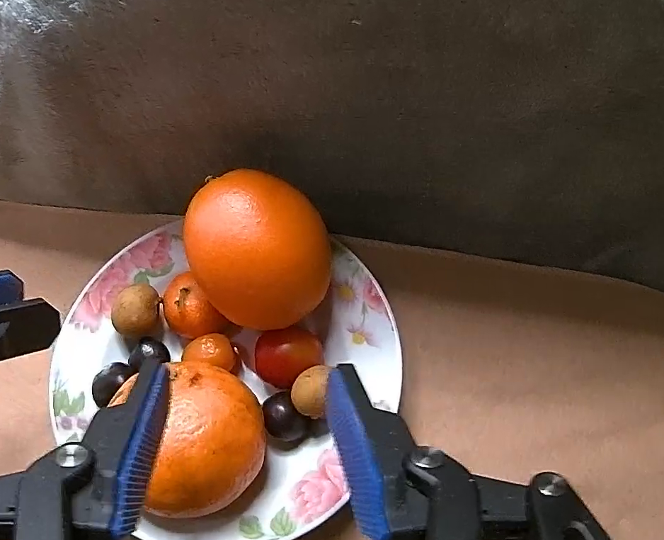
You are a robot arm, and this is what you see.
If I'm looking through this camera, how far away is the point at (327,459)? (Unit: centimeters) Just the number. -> 18.3
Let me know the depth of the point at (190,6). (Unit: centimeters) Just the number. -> 13.6
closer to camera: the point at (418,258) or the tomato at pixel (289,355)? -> tomato at pixel (289,355)
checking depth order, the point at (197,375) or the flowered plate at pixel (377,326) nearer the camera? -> point at (197,375)
